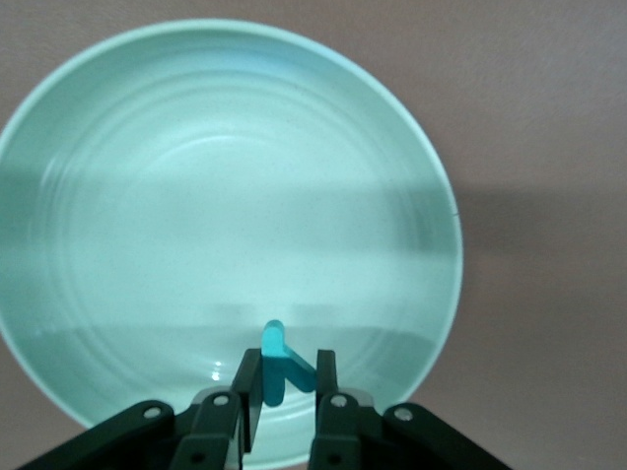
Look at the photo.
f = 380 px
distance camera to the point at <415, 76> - 163 millimetres
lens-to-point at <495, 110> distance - 167 millimetres
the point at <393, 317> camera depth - 180 millimetres
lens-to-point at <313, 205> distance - 173 millimetres
